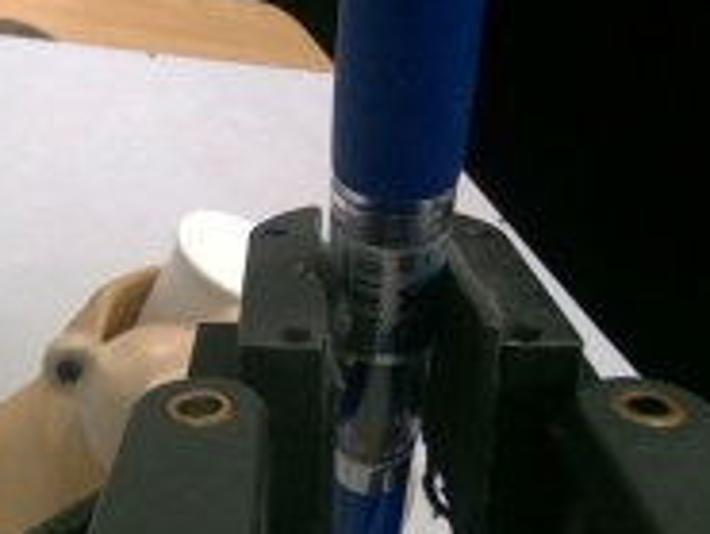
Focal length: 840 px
In this picture, how far from the camera is pixel (497, 489), in centimeters? 8.1 cm
i need the depth for the blue pen at (404, 97)
(in centimeters) 8.0 cm
How far is pixel (470, 51) from me, looking through this camera, in centimeters? 8.0 cm
Find the distance between pixel (412, 101) and the camera. (in centimeters) 8.0 cm
